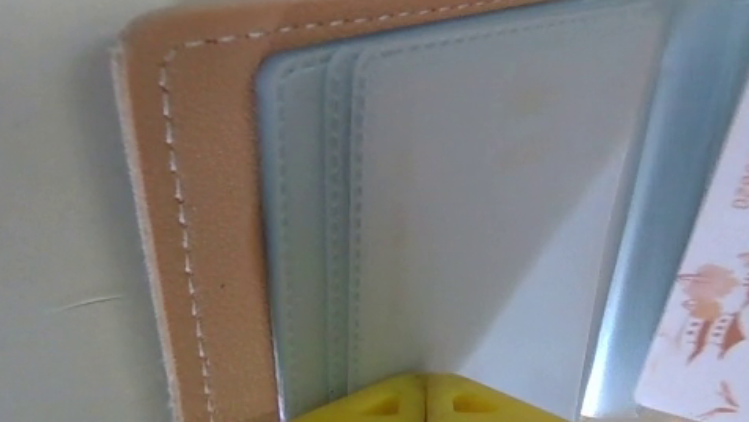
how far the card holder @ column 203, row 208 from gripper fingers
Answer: Around 5.0 cm to the card holder @ column 203, row 208.
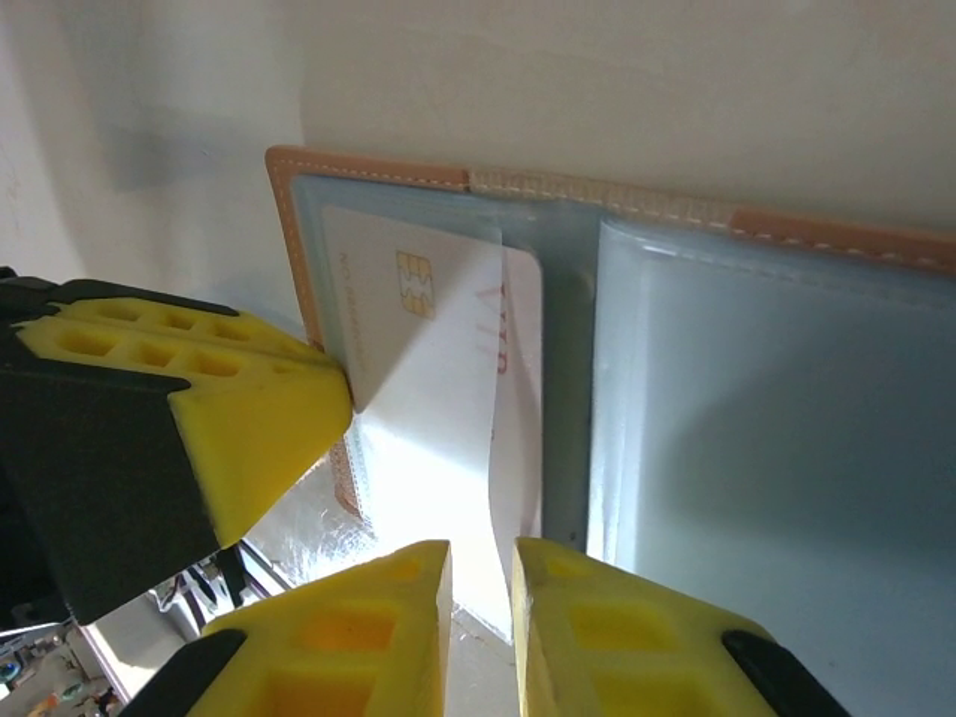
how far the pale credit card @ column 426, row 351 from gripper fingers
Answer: Around 4.0 cm to the pale credit card @ column 426, row 351.
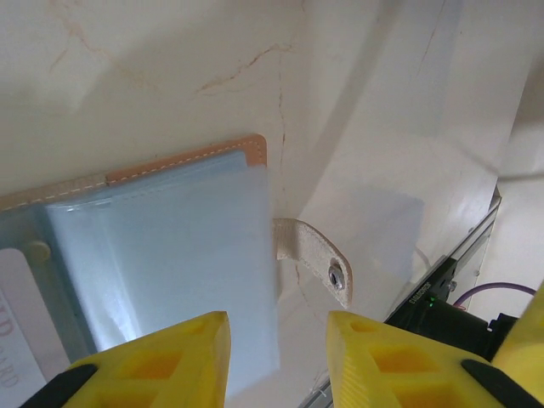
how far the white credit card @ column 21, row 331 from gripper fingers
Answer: Around 6.4 cm to the white credit card @ column 21, row 331.
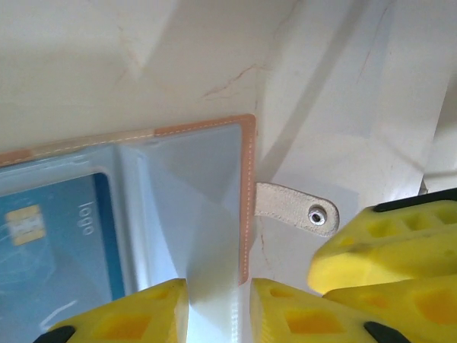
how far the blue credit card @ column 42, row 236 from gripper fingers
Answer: Around 5.7 cm to the blue credit card @ column 42, row 236.
